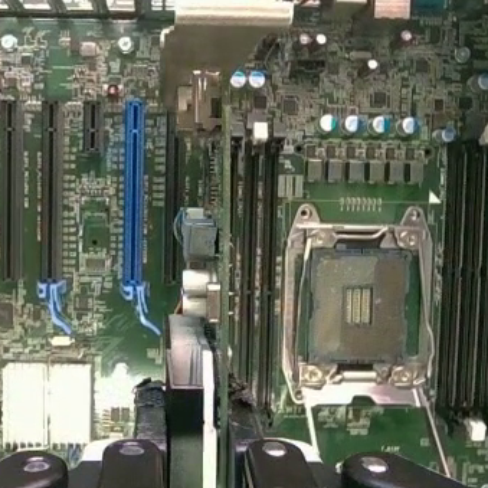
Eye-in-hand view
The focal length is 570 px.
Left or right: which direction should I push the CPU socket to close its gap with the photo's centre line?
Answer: left
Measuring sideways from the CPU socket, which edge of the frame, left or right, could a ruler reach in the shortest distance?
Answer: right
